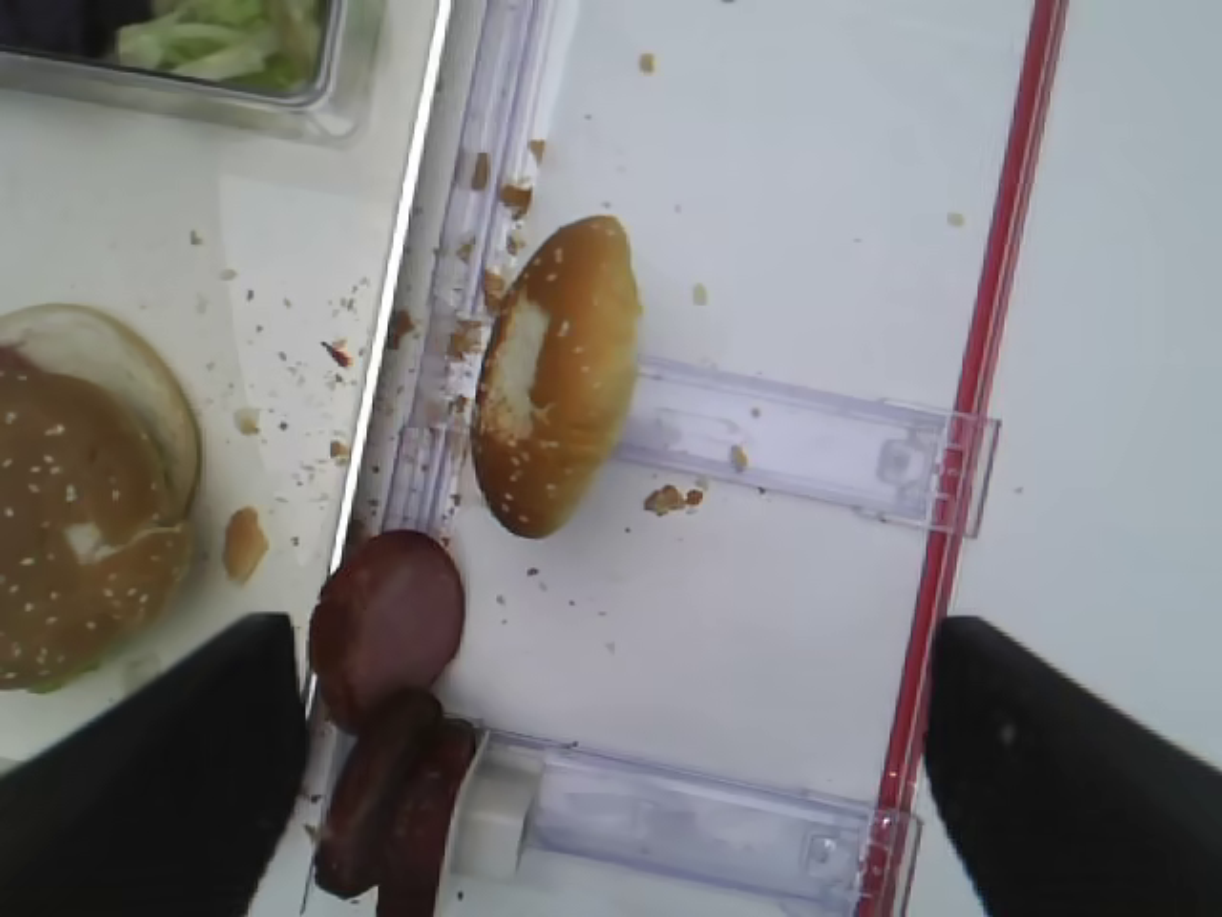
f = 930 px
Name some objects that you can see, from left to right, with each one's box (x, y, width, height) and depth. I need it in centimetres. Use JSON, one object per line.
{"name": "clear container", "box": [0, 0, 386, 141], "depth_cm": 29.9}
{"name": "sesame bread bun", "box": [0, 308, 199, 382], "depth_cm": 24.9}
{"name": "bread crumb", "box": [223, 506, 46, 79], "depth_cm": 29.6}
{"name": "bread crumb", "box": [233, 407, 27, 29], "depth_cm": 29.9}
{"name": "brown sausage piece", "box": [309, 531, 155, 203], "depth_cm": 26.4}
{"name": "brown sausage piece", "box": [315, 690, 126, 208], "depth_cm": 24.4}
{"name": "brown sausage piece", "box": [376, 720, 101, 197], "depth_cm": 24.6}
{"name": "bread crumb", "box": [388, 309, 26, 41], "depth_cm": 30.0}
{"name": "sesame bread bun", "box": [472, 216, 170, 323], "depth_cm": 21.9}
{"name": "bread crumb", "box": [472, 153, 19, 38], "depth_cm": 30.1}
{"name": "bread crumb", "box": [498, 183, 35, 37], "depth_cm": 30.1}
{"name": "bread crumb", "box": [643, 485, 44, 33], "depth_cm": 30.0}
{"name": "red strip", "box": [859, 0, 208, 917], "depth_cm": 29.7}

